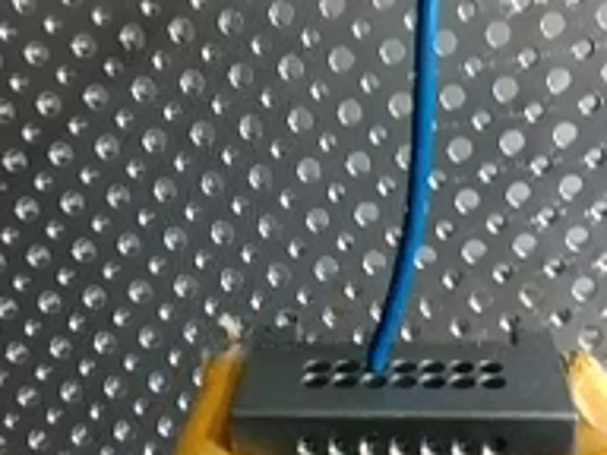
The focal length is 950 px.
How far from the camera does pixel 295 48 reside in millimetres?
366

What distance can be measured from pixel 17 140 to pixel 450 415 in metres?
0.323

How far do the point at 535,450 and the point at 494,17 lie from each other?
0.263 metres

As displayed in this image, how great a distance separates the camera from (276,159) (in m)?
0.377

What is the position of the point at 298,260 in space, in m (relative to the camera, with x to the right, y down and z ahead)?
(-0.002, 0.013, 0.384)

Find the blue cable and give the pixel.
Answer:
(422, 96)

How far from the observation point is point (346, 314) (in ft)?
1.263

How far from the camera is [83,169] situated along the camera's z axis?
0.396 m

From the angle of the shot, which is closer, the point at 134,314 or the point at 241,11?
the point at 241,11

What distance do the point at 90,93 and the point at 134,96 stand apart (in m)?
0.018

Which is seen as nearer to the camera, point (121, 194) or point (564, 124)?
point (564, 124)

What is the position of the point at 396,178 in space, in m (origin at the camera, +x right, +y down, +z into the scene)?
(0.036, -0.019, 0.369)

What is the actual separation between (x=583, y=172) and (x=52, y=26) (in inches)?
8.43

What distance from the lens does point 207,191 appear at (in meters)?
0.386

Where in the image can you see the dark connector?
(403, 399)

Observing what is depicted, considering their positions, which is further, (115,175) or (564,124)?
(115,175)

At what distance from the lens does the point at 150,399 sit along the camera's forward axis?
41.2 centimetres

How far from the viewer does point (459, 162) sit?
0.361m

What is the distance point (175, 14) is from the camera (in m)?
0.374
